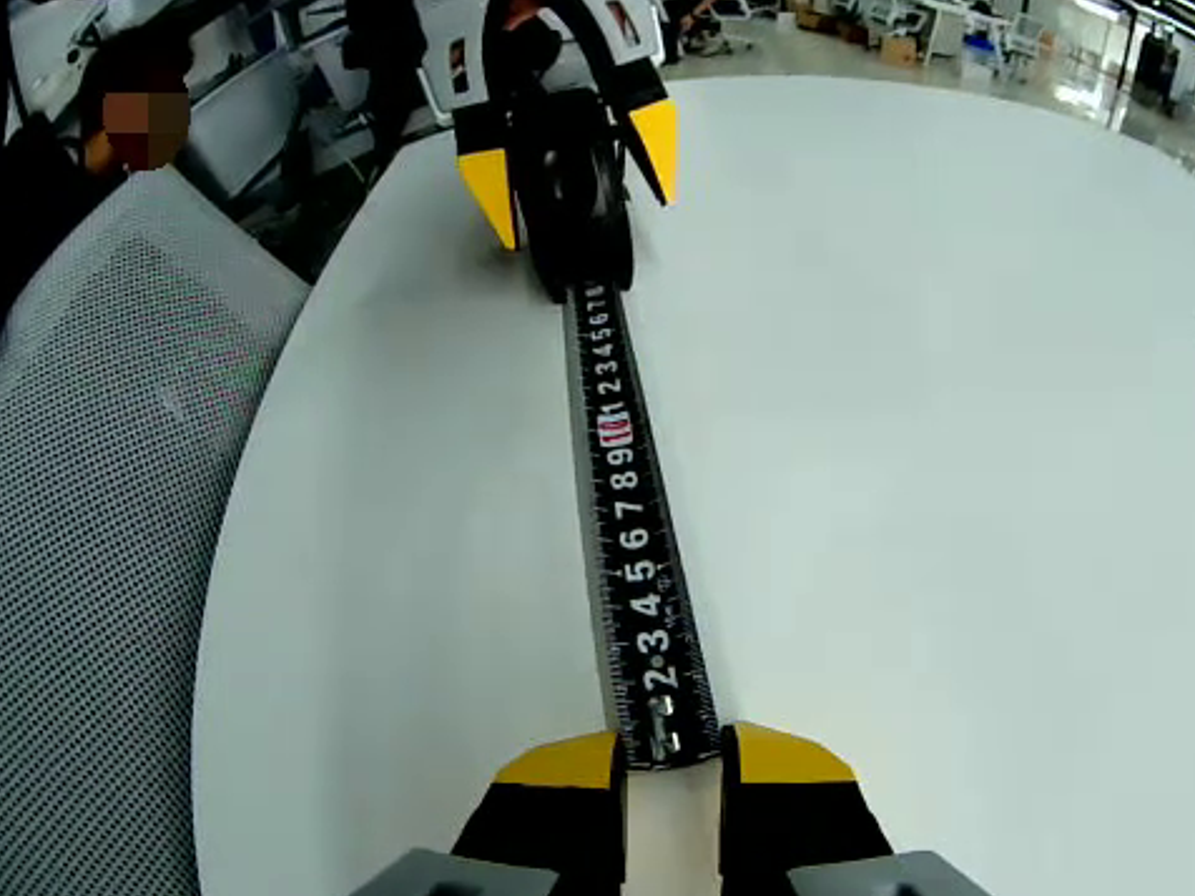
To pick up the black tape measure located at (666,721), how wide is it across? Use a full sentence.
A grasp on the black tape measure located at (666,721) requires a jaw opening of about 2.3 cm.
